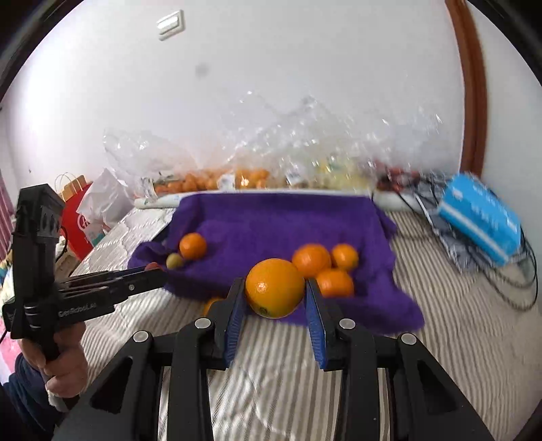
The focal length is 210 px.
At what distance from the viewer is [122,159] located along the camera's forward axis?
344 millimetres

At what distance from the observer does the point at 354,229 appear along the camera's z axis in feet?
0.975

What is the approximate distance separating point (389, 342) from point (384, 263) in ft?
0.470

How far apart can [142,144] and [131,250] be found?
0.217 m

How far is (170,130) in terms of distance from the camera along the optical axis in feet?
1.650

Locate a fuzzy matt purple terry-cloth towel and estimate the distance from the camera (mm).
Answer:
[281,220], 346 mm

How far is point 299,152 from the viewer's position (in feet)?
1.366

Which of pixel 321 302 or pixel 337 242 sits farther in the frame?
pixel 337 242

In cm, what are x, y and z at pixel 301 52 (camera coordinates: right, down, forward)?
(6.0, -40.8, 34.4)

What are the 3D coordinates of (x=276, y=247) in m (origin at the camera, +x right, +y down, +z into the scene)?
(0.002, 0.024, 0.293)

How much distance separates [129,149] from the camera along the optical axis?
0.332 metres

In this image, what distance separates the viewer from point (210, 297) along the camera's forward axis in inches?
8.70

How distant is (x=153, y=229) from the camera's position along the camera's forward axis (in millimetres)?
398

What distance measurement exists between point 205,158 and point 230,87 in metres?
0.205

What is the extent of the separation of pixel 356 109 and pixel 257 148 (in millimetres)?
253

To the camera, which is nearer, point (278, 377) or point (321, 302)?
point (321, 302)

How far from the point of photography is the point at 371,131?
0.366 metres

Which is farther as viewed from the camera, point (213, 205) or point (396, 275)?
point (213, 205)
